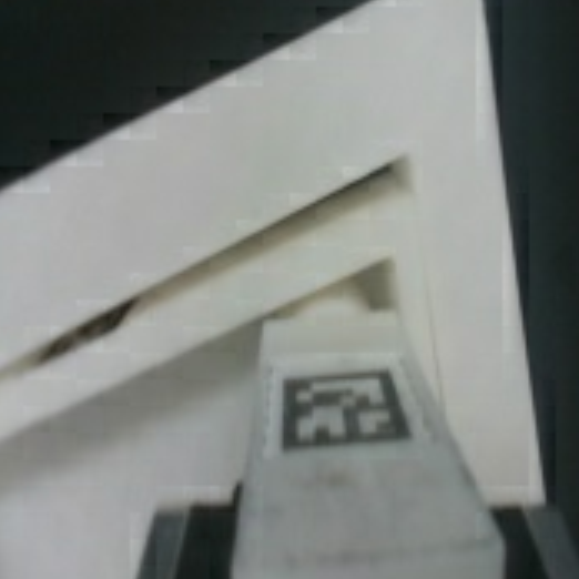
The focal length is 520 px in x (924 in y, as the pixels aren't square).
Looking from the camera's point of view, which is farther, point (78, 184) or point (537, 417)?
point (537, 417)

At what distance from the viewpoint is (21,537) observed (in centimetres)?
15.4

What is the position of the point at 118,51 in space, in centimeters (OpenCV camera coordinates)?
(-4.4, -3.5, 13.9)

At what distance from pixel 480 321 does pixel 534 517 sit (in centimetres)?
4.0

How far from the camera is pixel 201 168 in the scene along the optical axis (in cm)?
11.5

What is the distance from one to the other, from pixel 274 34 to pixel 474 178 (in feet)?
0.185

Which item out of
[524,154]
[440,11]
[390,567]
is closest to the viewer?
[390,567]

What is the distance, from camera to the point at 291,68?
0.112m

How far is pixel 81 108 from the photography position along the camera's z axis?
0.141 m

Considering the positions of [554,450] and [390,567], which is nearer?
[390,567]

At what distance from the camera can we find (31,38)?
0.456ft

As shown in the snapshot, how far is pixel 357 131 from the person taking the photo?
11.4 cm

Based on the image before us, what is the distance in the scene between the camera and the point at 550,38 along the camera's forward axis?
0.138 meters

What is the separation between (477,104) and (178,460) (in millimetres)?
96

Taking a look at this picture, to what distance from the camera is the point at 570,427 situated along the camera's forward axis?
15.1 cm

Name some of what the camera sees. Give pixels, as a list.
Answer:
- leg (351, 460)

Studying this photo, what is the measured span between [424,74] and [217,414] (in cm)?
7.7

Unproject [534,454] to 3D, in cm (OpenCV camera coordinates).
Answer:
(5.7, 2.2, 12.1)
